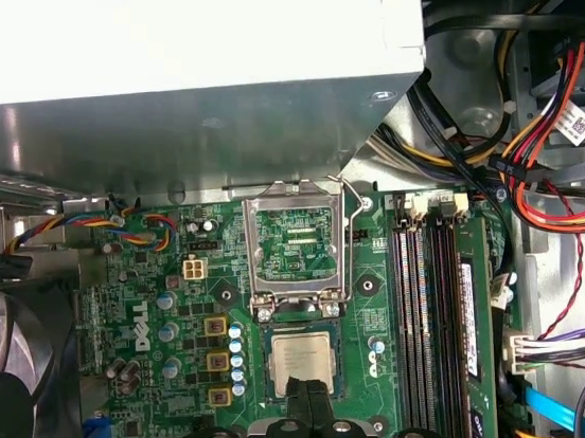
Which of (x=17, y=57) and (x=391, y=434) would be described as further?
(x=391, y=434)

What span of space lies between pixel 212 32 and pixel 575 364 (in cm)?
26.1

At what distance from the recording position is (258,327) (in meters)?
0.22

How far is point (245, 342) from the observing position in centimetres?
21.9

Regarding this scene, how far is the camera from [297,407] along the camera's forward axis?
0.419 ft

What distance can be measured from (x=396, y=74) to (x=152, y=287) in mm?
178

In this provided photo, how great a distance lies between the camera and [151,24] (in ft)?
0.27

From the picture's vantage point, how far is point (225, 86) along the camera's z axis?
0.09 meters

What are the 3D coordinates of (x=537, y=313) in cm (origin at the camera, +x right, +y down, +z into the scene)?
(13.7, 5.3, 23.4)

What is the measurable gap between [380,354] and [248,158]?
131 millimetres

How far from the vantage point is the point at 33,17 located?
8.2cm

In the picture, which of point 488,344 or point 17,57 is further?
point 488,344

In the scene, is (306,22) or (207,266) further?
(207,266)

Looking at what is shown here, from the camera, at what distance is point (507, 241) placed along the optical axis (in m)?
0.21

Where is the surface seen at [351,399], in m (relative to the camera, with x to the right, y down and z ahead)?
(0.031, 0.096, 0.219)

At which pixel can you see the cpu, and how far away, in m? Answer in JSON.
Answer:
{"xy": [301, 362], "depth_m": 0.214}

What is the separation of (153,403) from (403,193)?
0.17 metres

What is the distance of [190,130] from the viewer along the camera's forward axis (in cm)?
11.5
